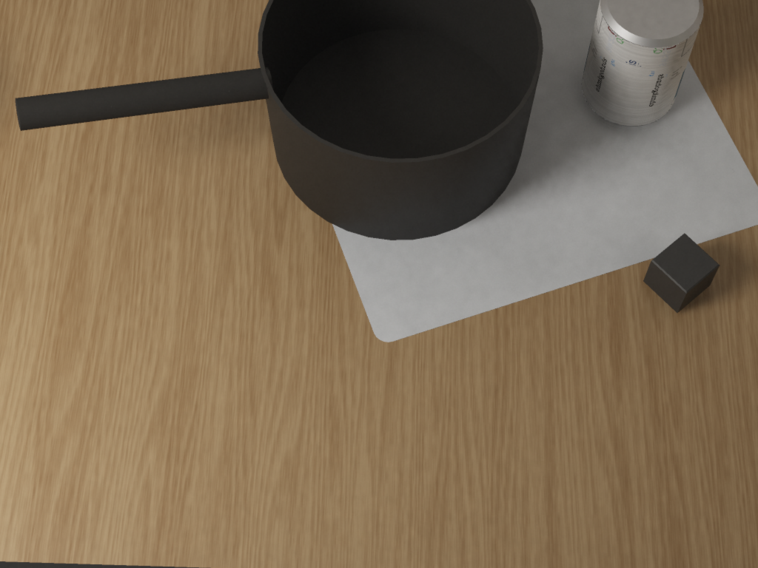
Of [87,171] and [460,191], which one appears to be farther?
[87,171]

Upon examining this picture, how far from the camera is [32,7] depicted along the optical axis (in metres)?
1.11

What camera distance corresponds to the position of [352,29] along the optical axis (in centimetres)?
108.9

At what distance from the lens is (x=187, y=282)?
1003mm

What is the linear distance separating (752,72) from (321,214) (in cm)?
36.5

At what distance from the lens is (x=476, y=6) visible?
3.422ft

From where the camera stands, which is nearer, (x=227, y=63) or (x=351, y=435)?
(x=351, y=435)

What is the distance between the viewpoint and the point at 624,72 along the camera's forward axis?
1.00 meters

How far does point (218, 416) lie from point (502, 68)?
1.155 feet

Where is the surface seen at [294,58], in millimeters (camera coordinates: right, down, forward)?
(-65, -175, 1062)

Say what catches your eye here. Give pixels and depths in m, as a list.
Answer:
- block (681, 273): 0.968 m

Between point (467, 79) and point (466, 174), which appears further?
point (467, 79)

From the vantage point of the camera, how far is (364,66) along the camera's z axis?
108.4 cm

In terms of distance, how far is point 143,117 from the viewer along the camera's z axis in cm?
106.8

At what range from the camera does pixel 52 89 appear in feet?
3.54

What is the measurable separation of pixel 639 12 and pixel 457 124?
16.6 centimetres

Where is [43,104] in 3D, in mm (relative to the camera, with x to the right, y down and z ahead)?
(-221, -118, 902)

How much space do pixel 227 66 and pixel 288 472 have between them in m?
0.34
